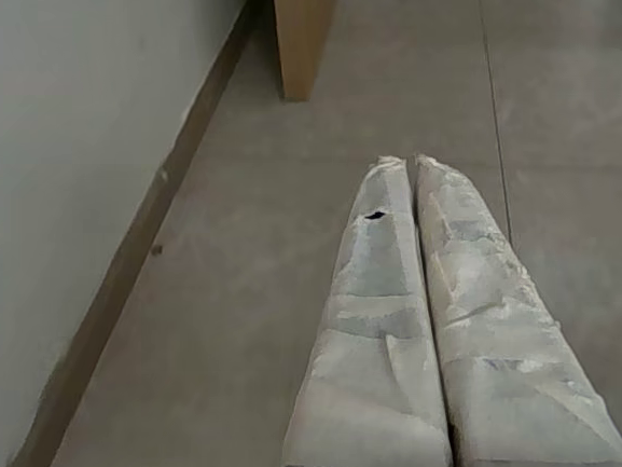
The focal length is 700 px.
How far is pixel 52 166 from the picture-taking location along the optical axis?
2.871 feet

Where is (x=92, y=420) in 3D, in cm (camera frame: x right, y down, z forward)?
(-28.1, 24.1, 92.7)

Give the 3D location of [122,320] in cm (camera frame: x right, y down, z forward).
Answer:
(-27.8, 12.9, 105.8)

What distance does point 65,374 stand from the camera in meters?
0.924

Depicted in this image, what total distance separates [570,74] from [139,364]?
3.695ft

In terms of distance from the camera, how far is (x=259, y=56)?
5.543ft

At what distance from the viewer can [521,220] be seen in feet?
3.858

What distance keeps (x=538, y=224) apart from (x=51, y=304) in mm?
763

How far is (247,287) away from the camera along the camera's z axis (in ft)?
3.585

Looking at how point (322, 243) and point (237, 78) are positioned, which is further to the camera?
point (237, 78)

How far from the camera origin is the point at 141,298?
1.090m

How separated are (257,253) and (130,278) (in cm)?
20.0

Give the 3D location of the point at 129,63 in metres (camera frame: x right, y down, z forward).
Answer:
(-0.279, -0.263, 1.095)

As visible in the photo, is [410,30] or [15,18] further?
[410,30]

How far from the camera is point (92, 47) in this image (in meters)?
0.962

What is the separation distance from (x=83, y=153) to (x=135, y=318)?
25.9 centimetres

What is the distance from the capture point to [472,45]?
168.0 cm

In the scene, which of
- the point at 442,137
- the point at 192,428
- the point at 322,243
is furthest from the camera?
the point at 442,137

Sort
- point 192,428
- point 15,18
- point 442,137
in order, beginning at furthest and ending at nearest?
point 442,137 → point 192,428 → point 15,18

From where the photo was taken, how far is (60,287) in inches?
36.03

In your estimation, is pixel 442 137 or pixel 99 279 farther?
pixel 442 137

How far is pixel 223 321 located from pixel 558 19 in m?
1.263

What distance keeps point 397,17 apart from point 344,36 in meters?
0.171
